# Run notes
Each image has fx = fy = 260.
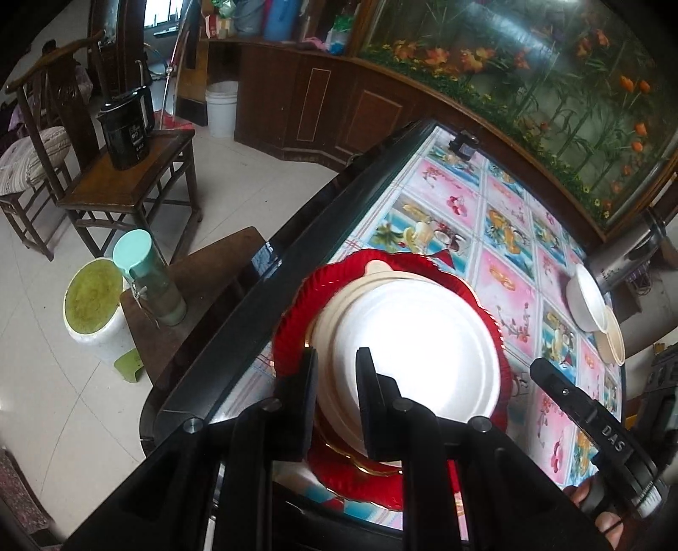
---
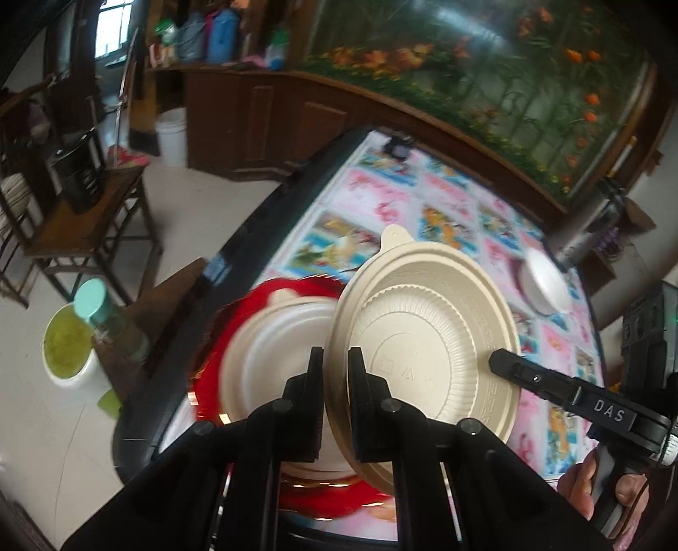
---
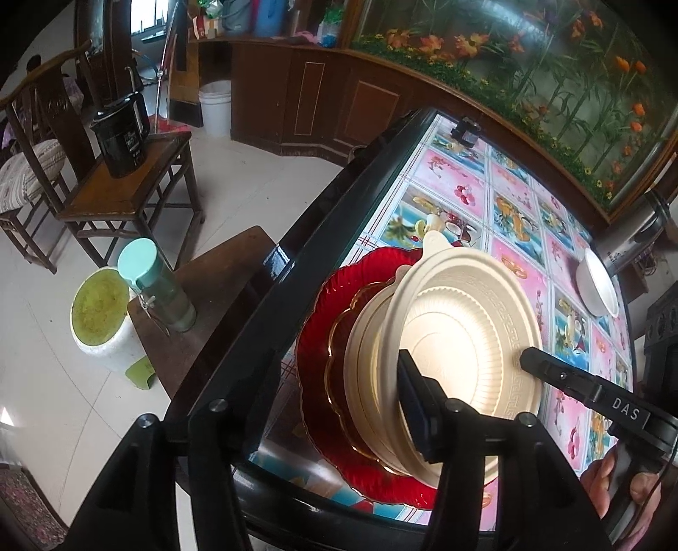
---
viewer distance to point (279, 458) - 0.153 m
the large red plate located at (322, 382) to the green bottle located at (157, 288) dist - 0.278 m
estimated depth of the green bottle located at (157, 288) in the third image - 0.296 m
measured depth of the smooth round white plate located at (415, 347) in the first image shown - 0.145 m
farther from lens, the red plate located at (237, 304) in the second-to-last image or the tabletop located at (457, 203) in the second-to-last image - the tabletop
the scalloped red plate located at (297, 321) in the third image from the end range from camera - 0.166 m
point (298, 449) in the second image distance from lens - 0.065 m
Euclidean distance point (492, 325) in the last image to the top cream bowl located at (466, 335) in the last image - 0.022 m
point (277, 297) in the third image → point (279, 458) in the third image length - 0.129 m
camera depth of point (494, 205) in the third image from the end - 0.422 m
